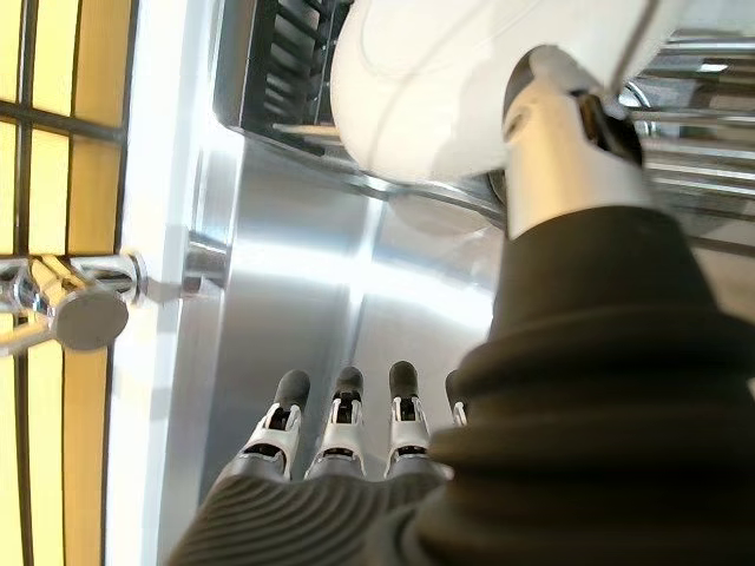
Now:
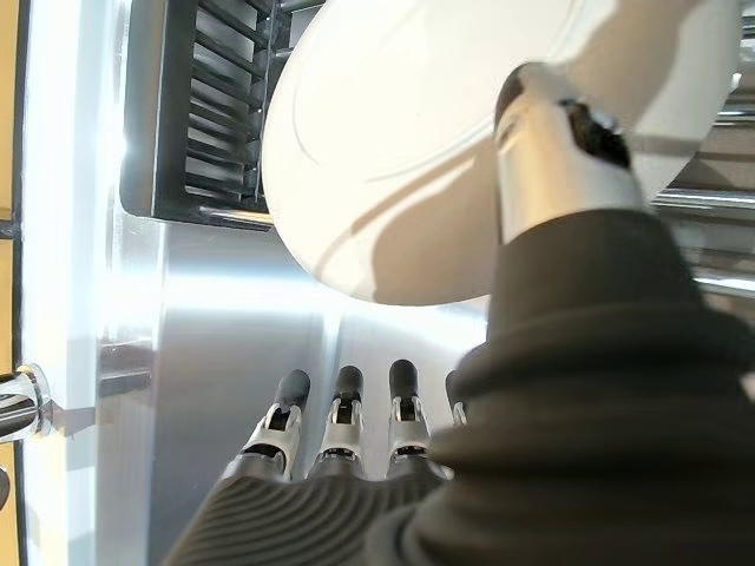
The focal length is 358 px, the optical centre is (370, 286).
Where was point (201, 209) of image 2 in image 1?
[273, 126]
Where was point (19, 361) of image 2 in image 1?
[119, 246]
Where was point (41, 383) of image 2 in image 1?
[141, 264]
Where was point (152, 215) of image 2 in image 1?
[239, 124]
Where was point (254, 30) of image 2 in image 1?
out of view
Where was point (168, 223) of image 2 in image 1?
[248, 136]
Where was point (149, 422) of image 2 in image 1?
[224, 297]
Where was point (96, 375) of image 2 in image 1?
[182, 260]
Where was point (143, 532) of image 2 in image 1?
[214, 385]
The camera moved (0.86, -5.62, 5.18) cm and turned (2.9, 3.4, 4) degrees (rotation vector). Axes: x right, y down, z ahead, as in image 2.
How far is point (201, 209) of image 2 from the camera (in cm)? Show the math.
Match in image 1: (273, 126)
Lens distortion: small
Corrected for the turn = (273, 126) rotated by (-2.9, -3.4, -4) degrees = (242, 152)
Shift in y = 152 − 209 = -57 px
Pixels from centre = 152 − 286 = -134 px
Depth = (focal length × move down − pixels from centre × move ahead) ÷ shift = (358 × (-5.62) − (-134) × 5.18) ÷ (-57) = (-2011.96 − (-694.12)) ÷ (-57) = -1317.84 ÷ (-57) = 23.1 cm
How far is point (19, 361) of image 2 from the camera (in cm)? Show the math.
Match in image 1: (119, 246)
Lens distortion: small
Corrected for the turn = (119, 246) rotated by (-2.9, -3.4, -4) degrees = (85, 282)
Shift in y = 282 − 361 = -79 px
Pixels from centre = 282 − 286 = -4 px
Depth = (focal length × move down − pixels from centre × move ahead) ÷ shift = (358 × (-5.62) − (-4) × 5.18) ÷ (-79) = (-2011.96 − (-20.72)) ÷ (-79) = -1991.24 ÷ (-79) = 25.2 cm
